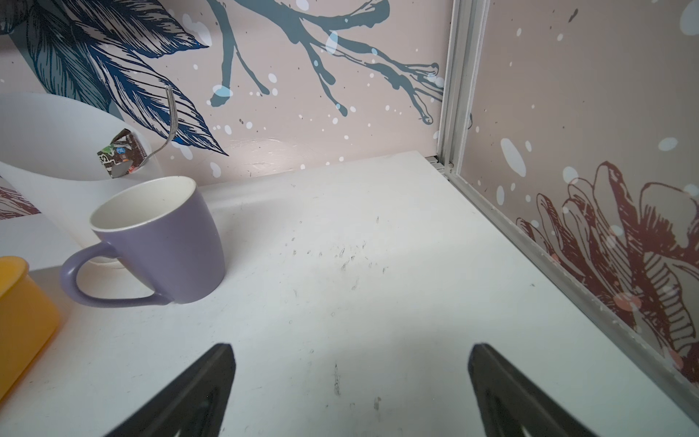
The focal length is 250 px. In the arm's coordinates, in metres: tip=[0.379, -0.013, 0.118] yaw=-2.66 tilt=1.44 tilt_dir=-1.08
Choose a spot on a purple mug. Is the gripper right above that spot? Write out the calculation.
Purple mug: at (162, 242)
Spot straight below the gripper: below the image
Offset right in the image ≈ -0.161 m
Offset up in the image ≈ 0.107 m
Image right, in the arm's axes = (cos(yaw), sin(yaw)) = (cos(-2.66), sin(-2.66)) = (-0.886, -0.463)
Image up, in the arm's axes = (-sin(yaw), cos(yaw)) = (0.463, -0.886)
Move = offset right × image right + offset up × image up = -0.161 × (-0.886, -0.463) + 0.107 × (0.463, -0.886) = (0.192, -0.020) m
Target = tip + move = (0.379, -0.013) + (0.192, -0.020) = (0.571, -0.033) m
Distance to move = √(0.192² + (-0.020)²) = 0.193 m
Lined up (within 0.02 m)? 0.193 ≥ 0.02, so no
